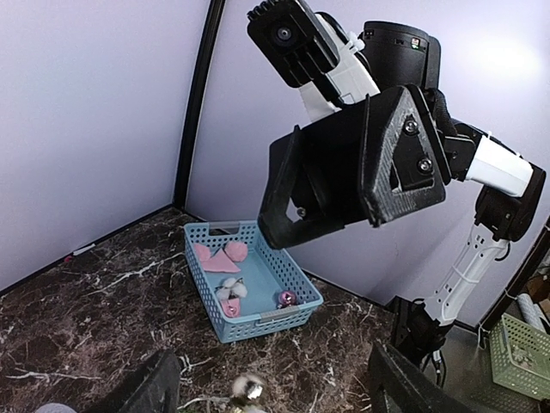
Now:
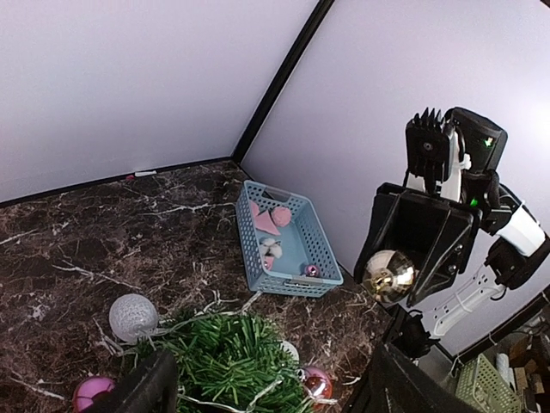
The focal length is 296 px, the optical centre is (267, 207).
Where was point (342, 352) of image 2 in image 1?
[349, 375]
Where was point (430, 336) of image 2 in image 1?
[440, 324]
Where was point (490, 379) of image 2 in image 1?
[523, 334]
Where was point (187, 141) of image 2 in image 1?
[117, 202]
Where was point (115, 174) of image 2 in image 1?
[53, 260]
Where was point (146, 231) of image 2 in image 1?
[94, 313]
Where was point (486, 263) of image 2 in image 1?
[477, 222]
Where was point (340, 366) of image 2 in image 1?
[352, 392]
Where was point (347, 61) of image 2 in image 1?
[255, 63]
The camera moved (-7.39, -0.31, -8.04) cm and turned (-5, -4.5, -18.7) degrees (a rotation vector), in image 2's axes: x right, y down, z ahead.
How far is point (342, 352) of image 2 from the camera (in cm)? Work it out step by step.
In image 1: (349, 375)
Lens distortion: too large to triangulate
Depth ~ 58.5 cm
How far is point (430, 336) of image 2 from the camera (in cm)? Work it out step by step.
In image 1: (440, 324)
Lens distortion: too large to triangulate
Depth ~ 51.7 cm
